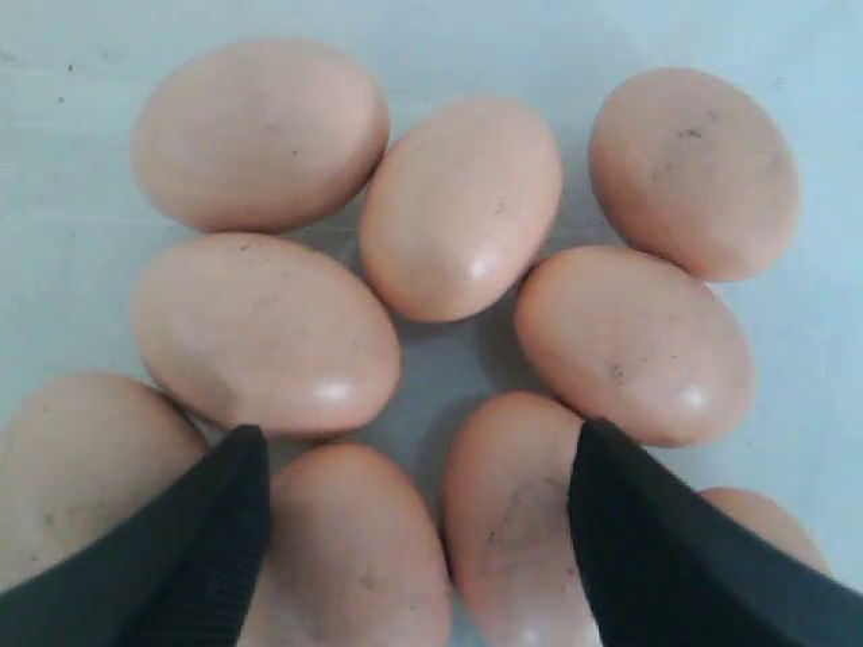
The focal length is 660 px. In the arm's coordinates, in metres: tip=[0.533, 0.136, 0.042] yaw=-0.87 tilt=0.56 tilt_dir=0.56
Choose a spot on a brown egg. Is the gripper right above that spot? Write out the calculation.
Brown egg: at (693, 174)
Where the gripper would land: (407, 458)
Error right in the image ≈ 0.055 m
Error up in the image ≈ 0.060 m
Image right, in the arm's axes = (cos(yaw), sin(yaw)) = (cos(-0.87), sin(-0.87)) = (0.645, -0.764)
Image up, in the arm's axes = (-sin(yaw), cos(yaw)) = (0.764, 0.645)
Move = error right × image right + error up × image up = 0.055 × (0.645, -0.764) + 0.060 × (0.764, 0.645) = (0.081, -0.003) m
New position = tip + move = (0.533, 0.136) + (0.081, -0.003) = (0.614, 0.133) m
Distance to move = √(0.081² + (-0.003)²) = 0.081 m
Lined up (within 0.02 m)? 0.081 ≥ 0.02, so no
